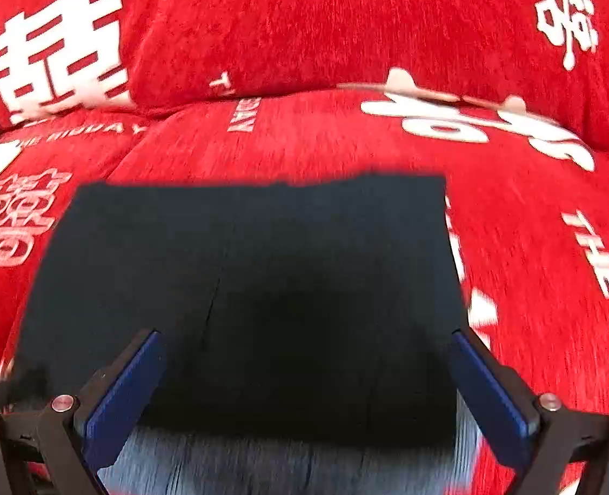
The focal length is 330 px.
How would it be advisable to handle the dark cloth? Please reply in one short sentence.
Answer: Pinch it gently at an edge and lift it slowly so that it does not bunch up.
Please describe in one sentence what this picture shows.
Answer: A gripper is positioned over dark folded fabric that lies on a plush red covering decorated with white lettering and characters.
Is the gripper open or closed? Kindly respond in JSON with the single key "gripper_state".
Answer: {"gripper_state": "open"}
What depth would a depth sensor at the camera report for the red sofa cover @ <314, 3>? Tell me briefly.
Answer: 14 inches or so.
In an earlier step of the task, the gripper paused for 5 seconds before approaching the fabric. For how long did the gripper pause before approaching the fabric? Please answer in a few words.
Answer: 5 seconds
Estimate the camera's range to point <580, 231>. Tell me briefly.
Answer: Estimated at 10 inches.
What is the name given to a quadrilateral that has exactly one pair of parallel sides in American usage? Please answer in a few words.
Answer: A trapezoid
